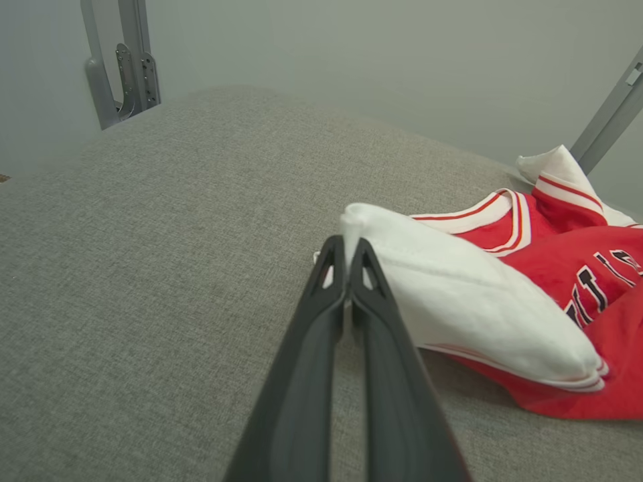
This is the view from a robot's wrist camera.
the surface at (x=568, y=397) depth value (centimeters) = 15.3
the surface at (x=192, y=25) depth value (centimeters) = 58.1
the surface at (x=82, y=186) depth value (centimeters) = 21.7
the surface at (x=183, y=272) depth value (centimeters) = 18.6
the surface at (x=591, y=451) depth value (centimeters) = 15.3
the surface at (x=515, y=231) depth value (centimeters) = 24.7
